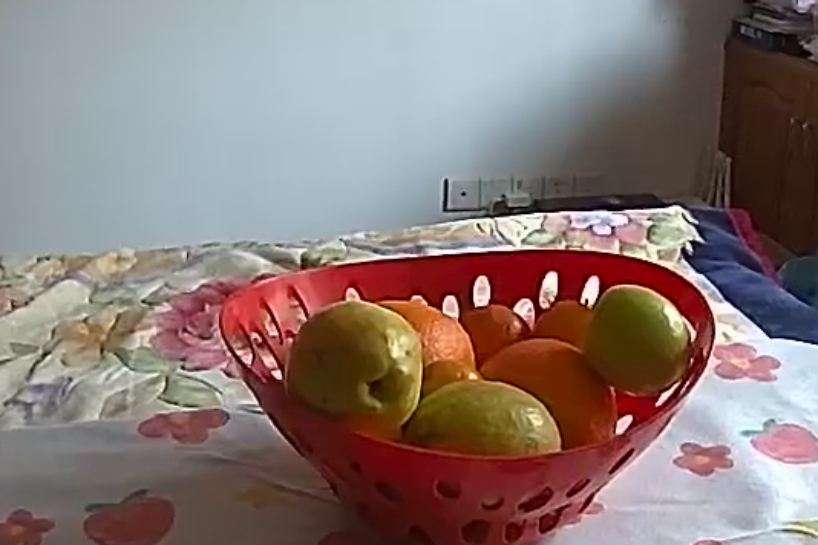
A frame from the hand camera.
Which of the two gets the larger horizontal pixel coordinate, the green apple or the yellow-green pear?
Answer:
The green apple
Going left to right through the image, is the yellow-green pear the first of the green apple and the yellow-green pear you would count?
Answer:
Yes
